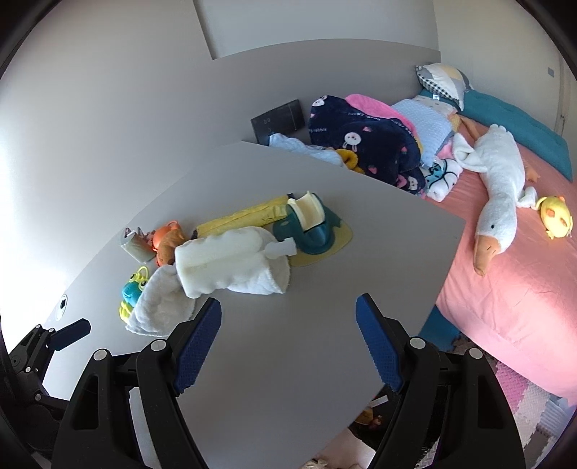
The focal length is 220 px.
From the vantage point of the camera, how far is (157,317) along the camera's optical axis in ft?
0.625

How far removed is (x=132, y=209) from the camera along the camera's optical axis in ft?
1.235

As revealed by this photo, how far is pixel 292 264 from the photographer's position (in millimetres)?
235

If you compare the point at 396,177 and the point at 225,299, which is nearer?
the point at 225,299

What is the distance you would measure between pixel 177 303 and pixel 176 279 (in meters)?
0.027

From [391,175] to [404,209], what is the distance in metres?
0.217

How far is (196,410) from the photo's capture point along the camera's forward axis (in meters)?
0.149

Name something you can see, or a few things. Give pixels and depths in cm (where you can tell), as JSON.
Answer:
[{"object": "foam block", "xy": [220, 260], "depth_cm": 19.2}, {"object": "yellow plush", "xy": [555, 217]}, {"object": "yellow mat", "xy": [342, 238], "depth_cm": 24.3}, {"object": "pink bed", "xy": [505, 289]}, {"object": "white goose plush", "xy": [498, 188]}, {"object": "packet", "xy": [137, 245], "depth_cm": 25.1}]

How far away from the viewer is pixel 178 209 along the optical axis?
1.167ft

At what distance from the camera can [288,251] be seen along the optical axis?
0.217 metres

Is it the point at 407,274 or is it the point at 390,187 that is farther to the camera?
the point at 390,187

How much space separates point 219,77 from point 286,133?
0.835ft

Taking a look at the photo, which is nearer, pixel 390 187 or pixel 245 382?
pixel 245 382

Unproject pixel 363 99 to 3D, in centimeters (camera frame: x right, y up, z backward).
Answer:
(20.7, 39.4, -49.2)

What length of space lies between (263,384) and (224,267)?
0.360 feet

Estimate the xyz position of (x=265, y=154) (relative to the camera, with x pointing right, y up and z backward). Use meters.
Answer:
(-0.044, 0.172, -0.408)

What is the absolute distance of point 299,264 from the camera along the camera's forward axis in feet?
0.766

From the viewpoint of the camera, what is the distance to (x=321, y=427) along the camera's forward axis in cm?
12.9
